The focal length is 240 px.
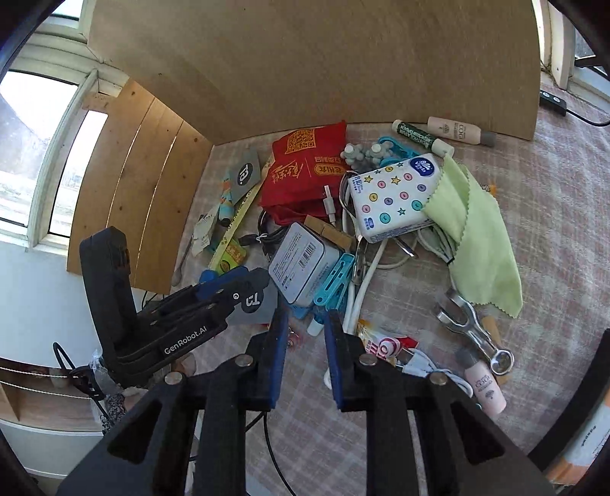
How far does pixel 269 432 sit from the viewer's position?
0.249 metres

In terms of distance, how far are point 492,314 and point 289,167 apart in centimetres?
23.7

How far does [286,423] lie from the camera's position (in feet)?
0.779

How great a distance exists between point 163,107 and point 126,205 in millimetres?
226

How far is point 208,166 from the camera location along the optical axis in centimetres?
45.5

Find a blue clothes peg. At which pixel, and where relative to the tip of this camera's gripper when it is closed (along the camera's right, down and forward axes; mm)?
(336, 282), offset (24, -13, 64)

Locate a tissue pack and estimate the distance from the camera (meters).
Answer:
(393, 195), 0.156 meters

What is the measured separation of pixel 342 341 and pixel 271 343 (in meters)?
0.030

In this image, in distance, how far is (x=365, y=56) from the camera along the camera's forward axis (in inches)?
5.85

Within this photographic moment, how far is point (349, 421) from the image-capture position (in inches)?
7.67

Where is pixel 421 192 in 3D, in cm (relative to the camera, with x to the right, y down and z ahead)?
(8.1, -4.3, 14.7)

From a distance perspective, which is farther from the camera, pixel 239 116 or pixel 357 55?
pixel 239 116

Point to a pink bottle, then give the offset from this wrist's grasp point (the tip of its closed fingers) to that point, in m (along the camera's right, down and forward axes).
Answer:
[484,385], offset (0.135, 0.064, -0.011)

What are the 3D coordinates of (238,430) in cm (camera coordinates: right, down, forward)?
(-1.8, 4.6, 4.7)

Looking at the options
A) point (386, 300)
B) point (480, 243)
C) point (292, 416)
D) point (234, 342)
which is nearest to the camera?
point (480, 243)

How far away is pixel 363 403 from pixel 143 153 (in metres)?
0.539

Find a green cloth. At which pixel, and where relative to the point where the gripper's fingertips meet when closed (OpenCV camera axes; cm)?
(480,237), offset (12.3, -4.9, 0.3)

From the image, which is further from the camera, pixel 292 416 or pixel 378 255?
pixel 292 416

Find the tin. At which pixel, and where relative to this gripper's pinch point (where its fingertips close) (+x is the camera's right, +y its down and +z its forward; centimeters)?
(301,263), offset (-0.5, -2.8, 8.7)

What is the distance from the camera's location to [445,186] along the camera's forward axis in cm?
13.7

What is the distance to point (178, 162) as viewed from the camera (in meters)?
0.425

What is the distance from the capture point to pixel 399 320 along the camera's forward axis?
0.622ft
